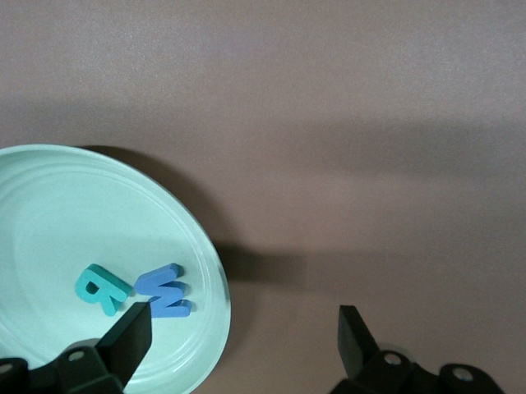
<question>The teal letter at (101,287) is to the right of the end effector, true?</question>
<answer>No</answer>
<question>Which way should the end effector shift to line up with the mint plate at (49,222), left or right? Answer in a sentence.</question>
<answer>For alignment with the mint plate at (49,222), the direction of travel is left.</answer>
<question>Would moving the gripper 0.9 inches in its pointing direction leave it still before the mint plate at (49,222)?</question>
<answer>Yes</answer>
<question>what's the forward distance to the teal letter at (101,287) from the fingertips along the tool axis
Answer in a sentence.</question>
<answer>Along the gripper's pointing direction, the teal letter at (101,287) lies ahead of the fingertips by 1.9 inches.</answer>
